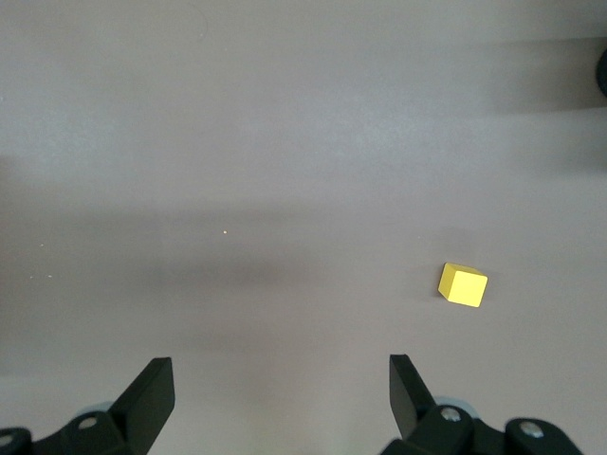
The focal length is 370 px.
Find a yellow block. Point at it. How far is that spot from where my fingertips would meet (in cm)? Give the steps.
Where the fingertips would meet: at (281, 362), depth ≈ 16.4 cm
Yellow block: at (462, 284), depth ≈ 54.9 cm
Ahead = object depth - fingertip depth = 54.9 - 16.4 = 38.5 cm
Right of the fingertips ≈ 24.6 cm
Down from the fingertips ≈ 2.4 cm
Distance = √(ahead² + right² + down²) = √(38.5² + 24.6² + 2.4²) = 45.8 cm
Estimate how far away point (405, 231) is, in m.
0.586
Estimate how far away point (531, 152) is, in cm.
55.6
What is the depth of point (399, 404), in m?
0.142
